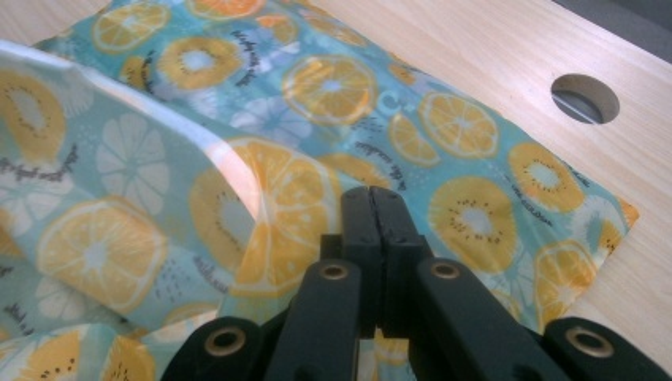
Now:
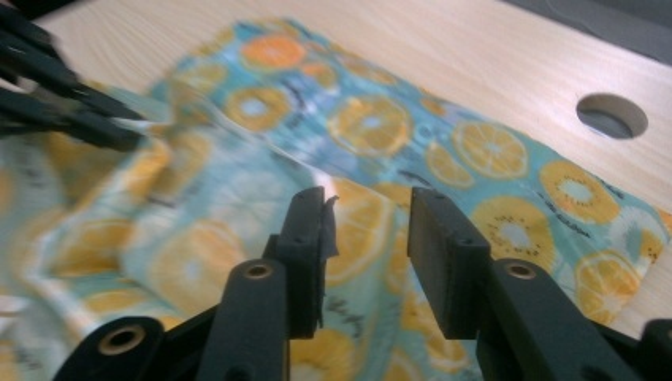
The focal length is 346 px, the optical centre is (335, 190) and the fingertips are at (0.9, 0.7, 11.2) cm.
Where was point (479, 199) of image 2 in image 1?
[443, 179]
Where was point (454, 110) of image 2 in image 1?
[423, 79]
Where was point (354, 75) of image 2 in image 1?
[317, 32]
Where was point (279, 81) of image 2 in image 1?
[230, 32]
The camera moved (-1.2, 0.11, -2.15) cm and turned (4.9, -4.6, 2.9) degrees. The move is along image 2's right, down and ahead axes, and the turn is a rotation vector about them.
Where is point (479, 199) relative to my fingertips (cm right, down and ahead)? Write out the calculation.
Same point in image 1: (443, 179)
Lens distortion: small
Corrected for the turn = (443, 179) rotated by (-4.9, 4.6, -2.9) degrees = (474, 202)
Disparity in x = 474 − 479 = -5 px, too small to triangulate
Depth by eye ≈ 19.0 cm
Right of the camera = (x − centre x) × depth / focal length = (479 − 335) × 19.0 / 346 = 7.9 cm
Down from the camera = (y − centre y) × depth / focal length = (199 − 190) × 19.0 / 346 = 0.5 cm
From the fingertips = (right, down, depth) − fingertips = (7.9, 0.5, 19.0) − (0.9, 0.7, 11.2) = (7.0, -0.2, 7.8) cm
Between the fingers? no
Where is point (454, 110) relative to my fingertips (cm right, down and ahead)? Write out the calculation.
Same point in image 1: (423, 79)
Lens distortion: small
Corrected for the turn = (423, 79) rotated by (-4.9, 4.6, -2.9) degrees = (446, 104)
Disparity in x = 446 − 454 = -8 px, too small to triangulate
Depth by eye ≈ 22.6 cm
Right of the camera = (x − centre x) × depth / focal length = (454 − 335) × 22.6 / 346 = 7.8 cm
Down from the camera = (y − centre y) × depth / focal length = (110 − 190) × 22.6 / 346 = -5.2 cm
From the fingertips = (right, down, depth) − fingertips = (7.8, -5.2, 22.6) − (0.9, 0.7, 11.2) = (6.9, -5.9, 11.4) cm
Between the fingers? no
